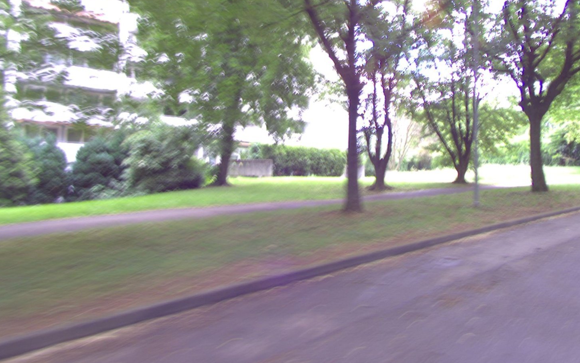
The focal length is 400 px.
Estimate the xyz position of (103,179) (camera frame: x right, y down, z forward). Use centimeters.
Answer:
(-981, -12, 2128)

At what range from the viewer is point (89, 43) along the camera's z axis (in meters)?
5.57

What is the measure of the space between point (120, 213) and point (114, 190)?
35.2ft

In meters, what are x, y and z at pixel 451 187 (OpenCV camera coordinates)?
(8.74, 0.29, 21.30)

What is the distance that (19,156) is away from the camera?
17682 mm

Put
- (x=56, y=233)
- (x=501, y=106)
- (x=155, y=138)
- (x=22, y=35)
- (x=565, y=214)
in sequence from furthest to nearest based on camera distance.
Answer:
1. (x=501, y=106)
2. (x=155, y=138)
3. (x=565, y=214)
4. (x=56, y=233)
5. (x=22, y=35)

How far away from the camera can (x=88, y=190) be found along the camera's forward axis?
20.3 m

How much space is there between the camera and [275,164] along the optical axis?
3034 centimetres

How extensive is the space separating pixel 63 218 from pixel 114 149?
11.5 m

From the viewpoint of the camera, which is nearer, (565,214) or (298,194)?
(565,214)

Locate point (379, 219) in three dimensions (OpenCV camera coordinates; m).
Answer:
(1.98, 0.80, 8.77)

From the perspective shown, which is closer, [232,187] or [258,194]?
[258,194]

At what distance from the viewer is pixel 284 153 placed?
25.0m

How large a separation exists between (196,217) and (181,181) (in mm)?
9910

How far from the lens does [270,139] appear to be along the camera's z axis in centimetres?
2489

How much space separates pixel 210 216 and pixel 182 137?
12645mm

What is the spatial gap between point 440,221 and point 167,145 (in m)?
16.2

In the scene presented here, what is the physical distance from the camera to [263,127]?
25.8 m

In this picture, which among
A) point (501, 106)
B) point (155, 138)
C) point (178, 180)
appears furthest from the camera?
point (501, 106)

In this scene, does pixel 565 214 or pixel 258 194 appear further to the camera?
pixel 258 194

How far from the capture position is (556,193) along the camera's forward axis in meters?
13.9

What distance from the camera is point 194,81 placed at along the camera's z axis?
1190cm

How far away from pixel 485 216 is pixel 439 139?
17.9 m
